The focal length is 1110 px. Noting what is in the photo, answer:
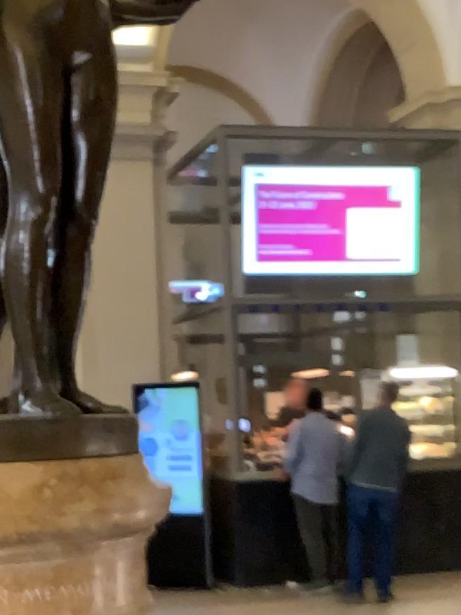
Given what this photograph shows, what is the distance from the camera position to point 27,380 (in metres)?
1.54

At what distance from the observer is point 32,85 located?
1.50 metres

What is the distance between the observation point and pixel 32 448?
4.74ft

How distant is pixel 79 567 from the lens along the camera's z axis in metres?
1.44

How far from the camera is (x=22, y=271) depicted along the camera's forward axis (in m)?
1.56
